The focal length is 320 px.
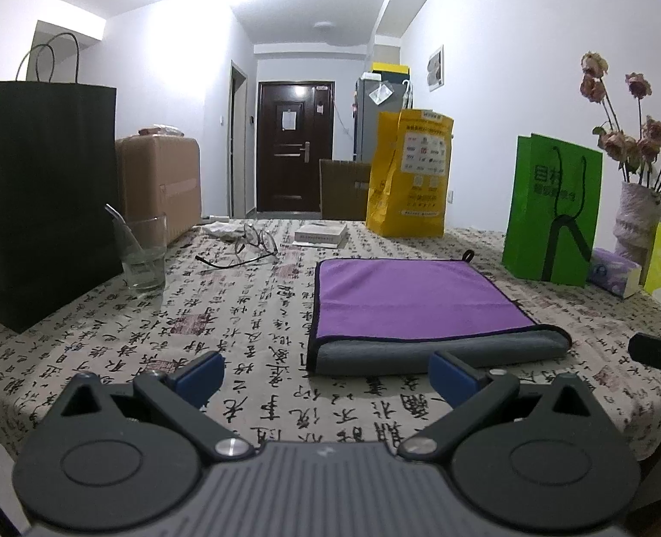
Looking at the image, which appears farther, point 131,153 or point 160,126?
point 160,126

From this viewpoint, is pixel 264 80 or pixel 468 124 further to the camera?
pixel 264 80

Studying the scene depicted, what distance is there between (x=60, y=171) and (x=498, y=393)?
1.663 ft

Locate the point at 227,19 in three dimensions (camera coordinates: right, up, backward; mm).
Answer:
(-1132, 2768, -2619)

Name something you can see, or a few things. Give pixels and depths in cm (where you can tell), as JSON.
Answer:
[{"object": "patterned tablecloth", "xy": [243, 324], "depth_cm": 34.9}, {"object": "black paper bag", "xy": [50, 199]}, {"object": "small book", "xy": [321, 236], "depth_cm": 66.4}, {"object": "purple towel", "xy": [411, 300], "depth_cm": 41.6}, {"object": "glass", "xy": [142, 255]}, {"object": "yellow bag", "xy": [409, 173], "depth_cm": 68.9}]

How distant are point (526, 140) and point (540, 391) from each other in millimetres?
568

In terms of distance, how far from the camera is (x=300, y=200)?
4873 mm

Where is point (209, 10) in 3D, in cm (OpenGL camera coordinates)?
(-117.0, 253.3, -221.9)

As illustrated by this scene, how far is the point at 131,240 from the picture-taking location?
0.385 meters

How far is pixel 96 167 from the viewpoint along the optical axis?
0.378 m

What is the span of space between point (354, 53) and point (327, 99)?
85.5 cm

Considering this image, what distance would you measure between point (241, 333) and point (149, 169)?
0.374 metres

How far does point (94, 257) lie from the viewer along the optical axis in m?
0.401

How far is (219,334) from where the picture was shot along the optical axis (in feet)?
1.070

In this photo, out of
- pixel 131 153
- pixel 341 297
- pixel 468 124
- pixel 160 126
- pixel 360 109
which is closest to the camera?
pixel 341 297

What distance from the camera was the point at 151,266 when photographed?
409 millimetres

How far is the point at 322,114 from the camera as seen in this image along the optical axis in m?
4.519

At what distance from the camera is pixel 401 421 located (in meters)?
0.219
